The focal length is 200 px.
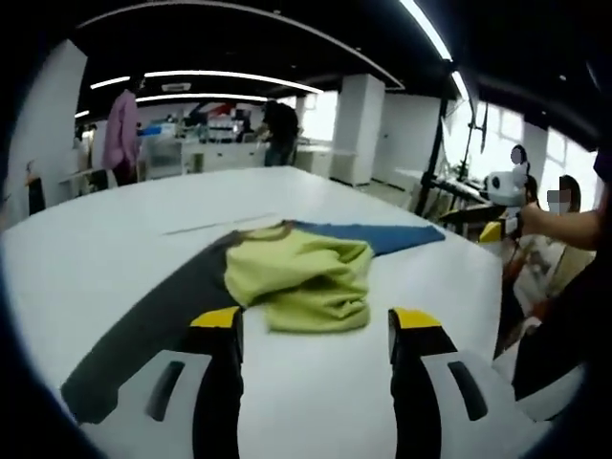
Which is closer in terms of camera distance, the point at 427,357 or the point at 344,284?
the point at 427,357

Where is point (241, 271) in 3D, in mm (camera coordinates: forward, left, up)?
(270, 104, -66)

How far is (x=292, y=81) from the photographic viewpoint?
448.4 cm

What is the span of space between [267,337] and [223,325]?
0.143m

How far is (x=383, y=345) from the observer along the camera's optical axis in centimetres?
20.2

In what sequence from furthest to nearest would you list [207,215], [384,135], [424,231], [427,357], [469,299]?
[384,135], [424,231], [207,215], [469,299], [427,357]

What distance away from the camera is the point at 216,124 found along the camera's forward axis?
15.731 ft

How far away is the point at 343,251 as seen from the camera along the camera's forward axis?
0.351 metres

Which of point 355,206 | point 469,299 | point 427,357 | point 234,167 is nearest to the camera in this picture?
point 427,357

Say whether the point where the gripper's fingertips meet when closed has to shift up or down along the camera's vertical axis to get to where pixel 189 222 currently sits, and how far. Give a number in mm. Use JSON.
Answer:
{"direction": "up", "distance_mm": 56}

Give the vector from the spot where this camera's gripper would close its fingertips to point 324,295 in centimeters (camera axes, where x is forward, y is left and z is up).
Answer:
(11.4, -1.4, -3.6)

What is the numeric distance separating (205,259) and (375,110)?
15.655 feet

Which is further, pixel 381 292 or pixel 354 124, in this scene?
pixel 354 124

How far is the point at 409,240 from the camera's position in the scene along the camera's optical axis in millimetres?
467

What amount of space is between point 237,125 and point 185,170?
309.9 centimetres

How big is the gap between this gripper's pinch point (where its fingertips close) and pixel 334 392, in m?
0.116

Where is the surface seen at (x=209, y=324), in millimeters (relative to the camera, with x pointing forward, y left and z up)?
(82, 52, -50)

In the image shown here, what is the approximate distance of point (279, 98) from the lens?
5.527 meters

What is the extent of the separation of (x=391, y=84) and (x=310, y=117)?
8.013 feet

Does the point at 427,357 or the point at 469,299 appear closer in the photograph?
the point at 427,357

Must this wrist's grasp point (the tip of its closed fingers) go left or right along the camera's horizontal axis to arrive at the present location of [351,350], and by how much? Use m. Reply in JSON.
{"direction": "right", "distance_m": 0.044}

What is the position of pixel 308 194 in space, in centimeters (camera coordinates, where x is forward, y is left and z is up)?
(71.9, 2.3, 10.7)

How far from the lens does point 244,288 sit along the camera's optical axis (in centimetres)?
24.7

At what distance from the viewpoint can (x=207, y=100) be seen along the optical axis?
14.983 ft

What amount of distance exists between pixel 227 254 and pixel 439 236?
0.546 metres

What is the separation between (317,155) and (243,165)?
1191 mm

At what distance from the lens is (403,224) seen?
57.0 centimetres
